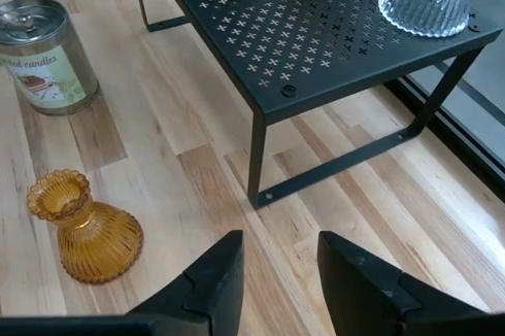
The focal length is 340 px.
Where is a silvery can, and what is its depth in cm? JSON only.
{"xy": [29, 34], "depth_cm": 30.0}
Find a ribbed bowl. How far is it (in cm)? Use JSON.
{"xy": [432, 19], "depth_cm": 24.8}
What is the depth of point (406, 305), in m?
0.060
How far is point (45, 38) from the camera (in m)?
0.299
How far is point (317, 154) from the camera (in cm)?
35.3
